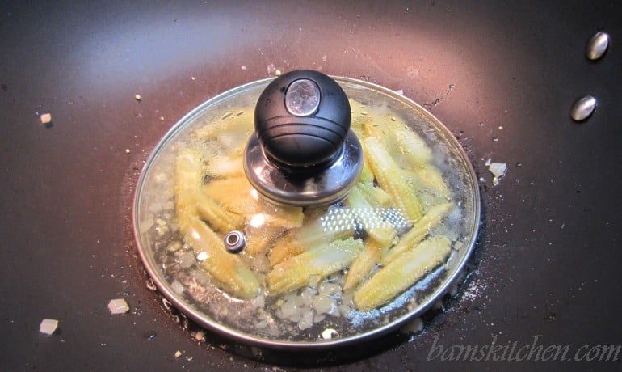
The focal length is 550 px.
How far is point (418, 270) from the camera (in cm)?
30.1
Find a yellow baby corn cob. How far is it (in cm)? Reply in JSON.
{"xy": [252, 202], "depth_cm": 30.5}
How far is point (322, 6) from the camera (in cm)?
42.0
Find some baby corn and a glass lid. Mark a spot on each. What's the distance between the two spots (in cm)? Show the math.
Baby corn: at (402, 273), depth: about 29.7 cm
Glass lid: at (308, 243), depth: about 29.7 cm
Gap in the image plane: about 5.3 cm
Depth gap = 29.7 - 29.7 = 0.0 cm
Total distance = sqrt(gap in the image plane^2 + depth gap^2) = sqrt(5.3^2 + 0.0^2) = 5.3 cm
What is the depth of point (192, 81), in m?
0.410
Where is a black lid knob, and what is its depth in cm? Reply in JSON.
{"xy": [302, 141], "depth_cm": 25.6}
